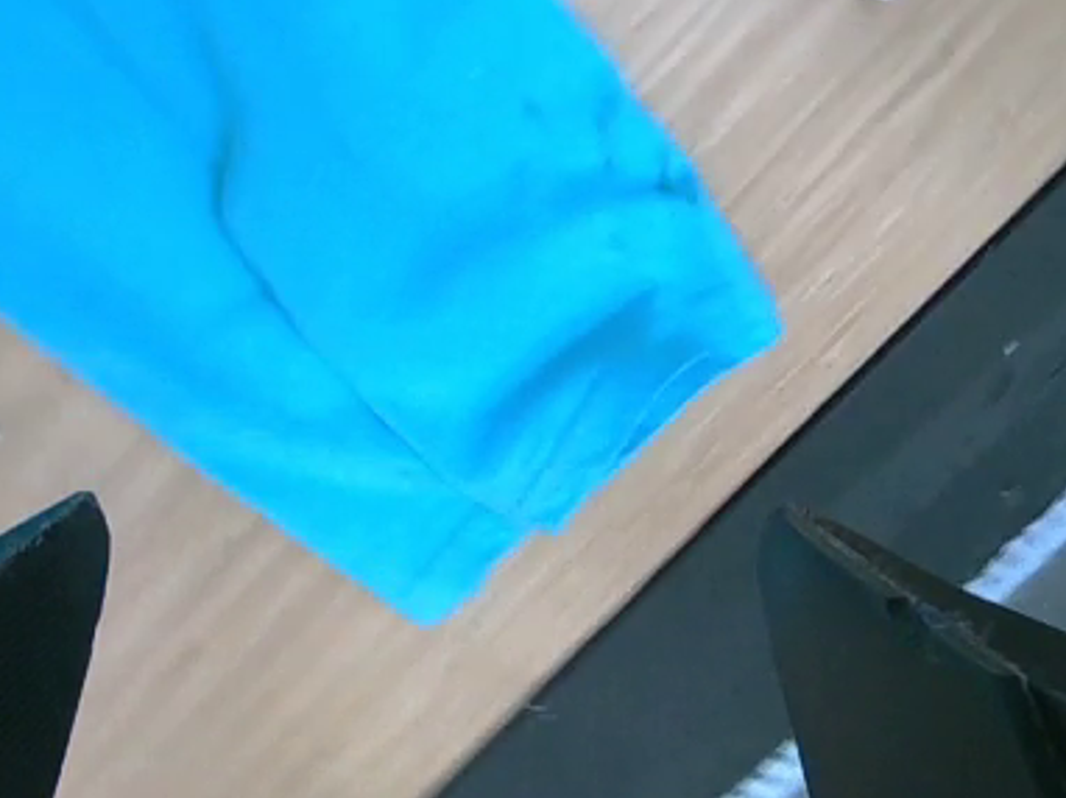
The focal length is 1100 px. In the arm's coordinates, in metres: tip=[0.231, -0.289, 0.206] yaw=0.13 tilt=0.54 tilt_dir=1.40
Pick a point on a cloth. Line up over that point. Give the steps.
Cloth: at (132, 1)
Spot straight below the gripper: (335, 223)
Offset right in the image ≈ -0.051 m
Offset up in the image ≈ 0.062 m
Image right, in the arm's axes = (cos(yaw), sin(yaw)) = (cos(0.13), sin(0.13)) = (0.992, 0.130)
Image up, in the arm's axes = (-sin(yaw), cos(yaw)) = (-0.130, 0.992)
Move = offset right · image right + offset up · image up = -0.051 · (0.992, 0.130) + 0.062 · (-0.130, 0.992) = (-0.059, 0.055) m
Goal = tip + move = (0.231, -0.289) + (-0.059, 0.055) = (0.172, -0.234) m
Distance to move = √((-0.059)² + 0.055²) = 0.081 m
Lined up before the move (within 0.02 m)? 0.081 ≥ 0.02, so no
